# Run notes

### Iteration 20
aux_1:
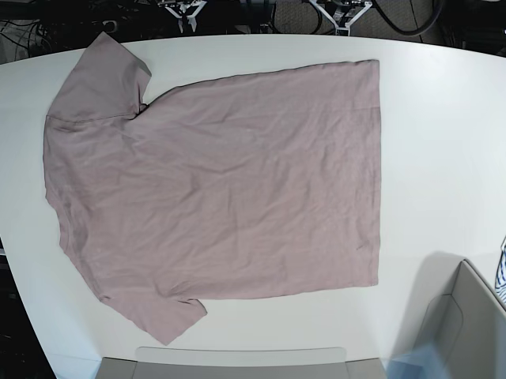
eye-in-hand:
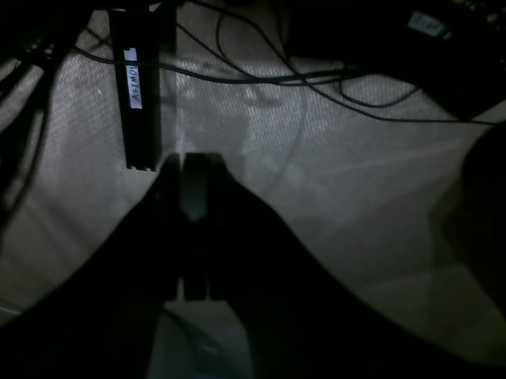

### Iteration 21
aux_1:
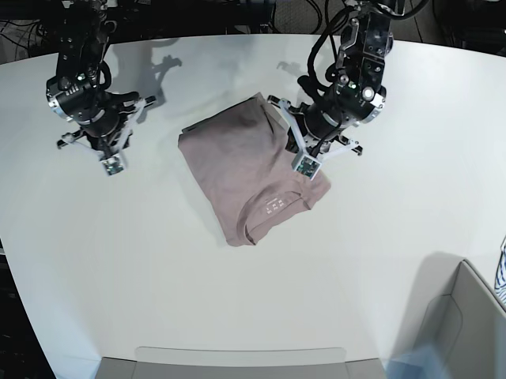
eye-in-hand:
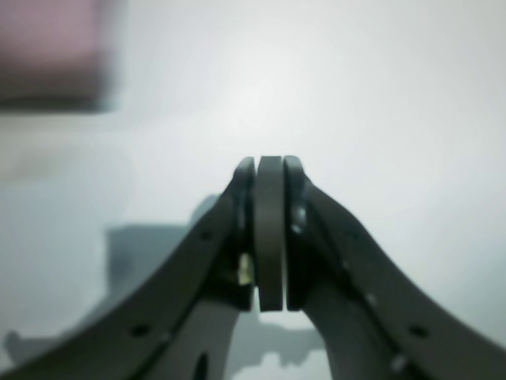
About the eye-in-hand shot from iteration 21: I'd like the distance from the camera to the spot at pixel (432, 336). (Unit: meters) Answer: 0.053 m
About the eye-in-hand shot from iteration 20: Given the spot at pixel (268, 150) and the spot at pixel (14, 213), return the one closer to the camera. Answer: The spot at pixel (268, 150)
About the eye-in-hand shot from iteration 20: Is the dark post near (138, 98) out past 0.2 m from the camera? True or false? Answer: True
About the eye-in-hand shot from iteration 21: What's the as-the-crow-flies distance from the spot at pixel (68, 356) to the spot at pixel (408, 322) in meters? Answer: 0.053 m
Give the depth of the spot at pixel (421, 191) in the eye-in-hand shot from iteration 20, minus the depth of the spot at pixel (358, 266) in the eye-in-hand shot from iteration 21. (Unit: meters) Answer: 0.628 m
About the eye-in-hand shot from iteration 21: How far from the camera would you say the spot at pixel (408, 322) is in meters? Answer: 0.056 m
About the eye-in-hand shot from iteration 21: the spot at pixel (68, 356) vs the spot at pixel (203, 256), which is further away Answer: The spot at pixel (203, 256)
